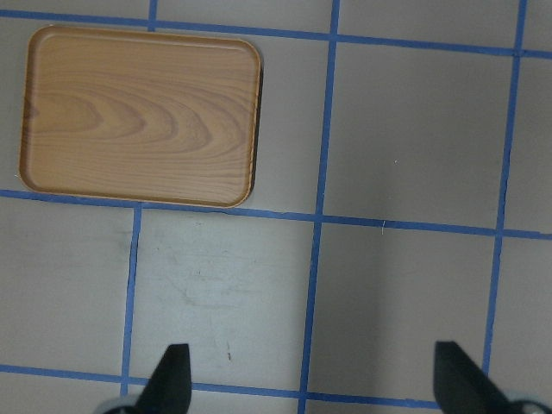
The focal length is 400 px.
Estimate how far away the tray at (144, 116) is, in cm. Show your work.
Real size ~ 30.8 cm
Opposite edges: (25, 106), (255, 125)
Apparent size = sqrt((255 - 25)**2 + (125 - 106)**2) = 231 px
Distance from the camera = focal length * real size / apparent size = 400 * 30.8 / 231 = 53.3 cm
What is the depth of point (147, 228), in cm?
53.4
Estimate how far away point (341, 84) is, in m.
0.529
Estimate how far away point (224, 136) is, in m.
0.529
